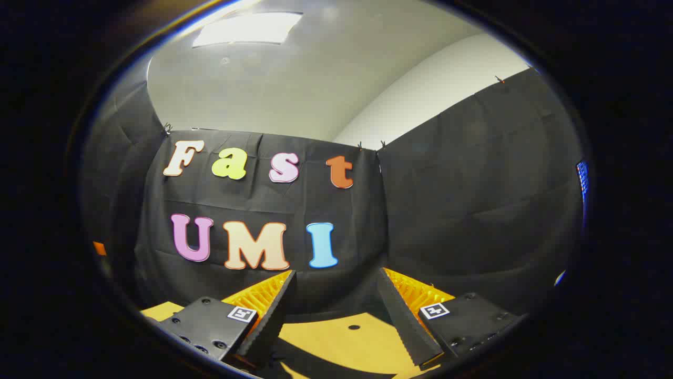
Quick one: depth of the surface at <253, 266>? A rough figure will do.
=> roughly 87 cm
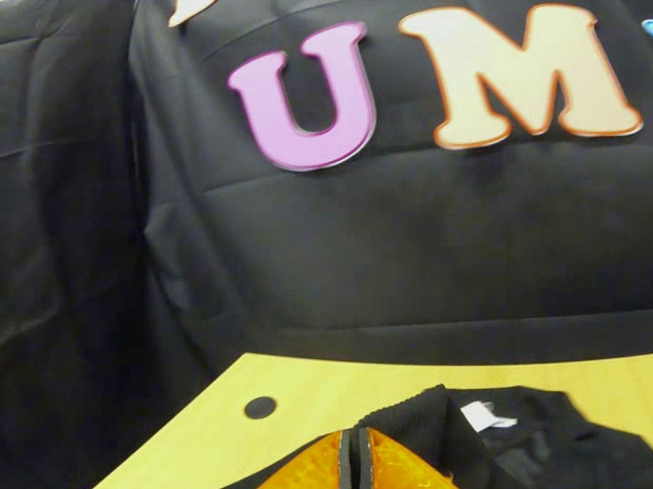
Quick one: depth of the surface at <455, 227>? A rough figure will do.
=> roughly 61 cm
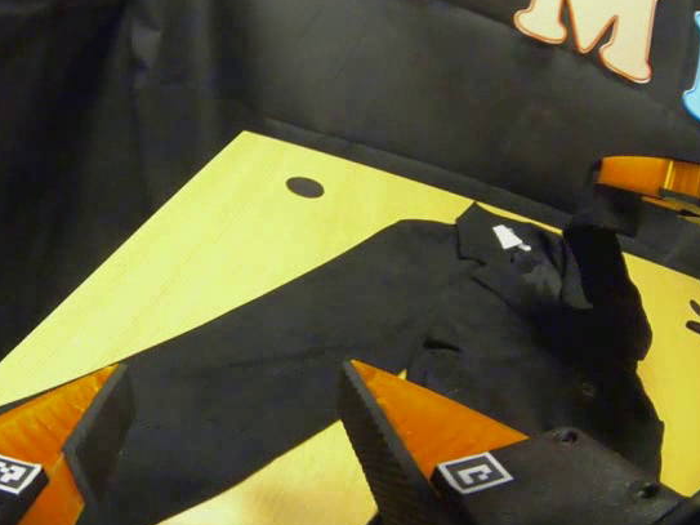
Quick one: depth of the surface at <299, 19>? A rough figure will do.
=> roughly 62 cm
